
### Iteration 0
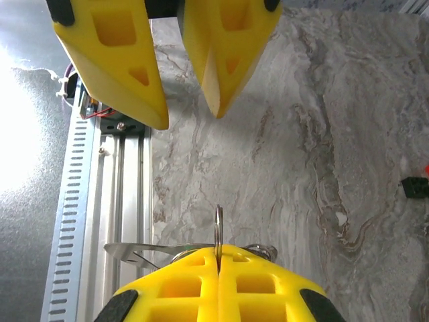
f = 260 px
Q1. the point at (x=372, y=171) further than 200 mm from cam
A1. yep


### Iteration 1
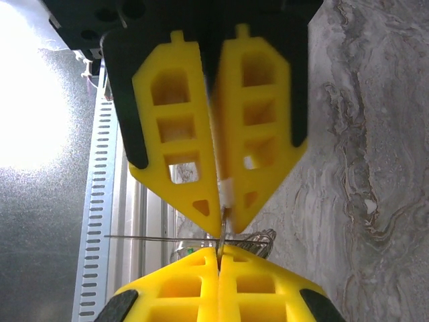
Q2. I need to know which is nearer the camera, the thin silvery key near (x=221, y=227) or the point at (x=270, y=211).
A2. the thin silvery key near (x=221, y=227)

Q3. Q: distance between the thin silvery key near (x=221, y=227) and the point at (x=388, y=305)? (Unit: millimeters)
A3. 384 mm

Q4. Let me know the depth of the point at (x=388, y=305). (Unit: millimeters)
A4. 345 mm

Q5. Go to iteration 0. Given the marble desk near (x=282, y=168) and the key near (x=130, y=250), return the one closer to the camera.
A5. the key

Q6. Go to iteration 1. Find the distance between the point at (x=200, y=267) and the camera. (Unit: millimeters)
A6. 75 mm

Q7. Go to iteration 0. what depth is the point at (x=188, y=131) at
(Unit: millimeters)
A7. 446 mm

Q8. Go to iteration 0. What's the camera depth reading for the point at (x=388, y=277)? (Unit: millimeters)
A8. 379 mm

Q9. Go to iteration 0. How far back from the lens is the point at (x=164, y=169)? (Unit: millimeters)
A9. 410 mm

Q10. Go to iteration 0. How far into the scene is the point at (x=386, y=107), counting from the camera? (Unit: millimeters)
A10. 530 mm

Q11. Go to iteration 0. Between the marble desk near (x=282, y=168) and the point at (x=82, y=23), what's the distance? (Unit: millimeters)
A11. 398 mm

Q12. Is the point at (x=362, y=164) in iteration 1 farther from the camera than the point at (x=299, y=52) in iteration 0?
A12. nope

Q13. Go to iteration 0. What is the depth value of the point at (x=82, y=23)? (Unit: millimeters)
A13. 71 mm

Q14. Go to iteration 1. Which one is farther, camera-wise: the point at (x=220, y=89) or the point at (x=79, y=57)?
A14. the point at (x=79, y=57)

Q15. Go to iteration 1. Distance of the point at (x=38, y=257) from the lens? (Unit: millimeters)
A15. 344 mm

